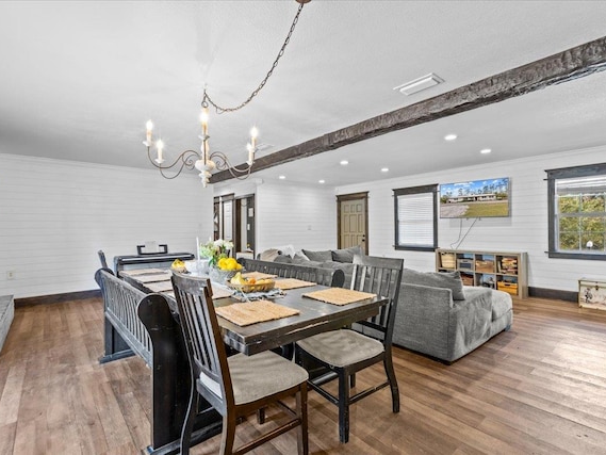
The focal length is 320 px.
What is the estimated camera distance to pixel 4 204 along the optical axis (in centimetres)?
504

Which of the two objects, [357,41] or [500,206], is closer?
[357,41]

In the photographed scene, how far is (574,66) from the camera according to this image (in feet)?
7.53

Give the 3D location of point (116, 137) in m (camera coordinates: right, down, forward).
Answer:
(-2.55, -1.22, 4.27)

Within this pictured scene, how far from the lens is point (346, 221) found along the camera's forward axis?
360 inches

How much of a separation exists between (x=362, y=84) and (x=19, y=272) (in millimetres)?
6088

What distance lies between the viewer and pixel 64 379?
265 cm

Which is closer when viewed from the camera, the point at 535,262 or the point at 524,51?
the point at 524,51

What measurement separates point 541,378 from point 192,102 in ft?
13.2

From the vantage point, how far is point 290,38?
2129 mm

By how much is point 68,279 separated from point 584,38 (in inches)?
290

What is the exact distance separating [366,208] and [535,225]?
371 cm

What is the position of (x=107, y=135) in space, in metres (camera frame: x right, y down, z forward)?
(-2.62, -1.22, 4.17)

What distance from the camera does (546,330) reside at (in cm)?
385

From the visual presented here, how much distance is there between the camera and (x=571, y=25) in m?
2.04

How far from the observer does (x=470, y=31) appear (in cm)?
208

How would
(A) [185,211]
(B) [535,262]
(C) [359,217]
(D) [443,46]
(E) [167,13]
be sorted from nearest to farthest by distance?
1. (E) [167,13]
2. (D) [443,46]
3. (B) [535,262]
4. (A) [185,211]
5. (C) [359,217]

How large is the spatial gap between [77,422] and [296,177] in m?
6.14

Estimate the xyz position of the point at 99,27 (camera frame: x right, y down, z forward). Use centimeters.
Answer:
(-129, -127, 197)

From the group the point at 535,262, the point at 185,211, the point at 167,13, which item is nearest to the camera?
the point at 167,13

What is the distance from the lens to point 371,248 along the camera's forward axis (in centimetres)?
843

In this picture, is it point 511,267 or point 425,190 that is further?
point 425,190

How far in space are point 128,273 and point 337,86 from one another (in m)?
2.67
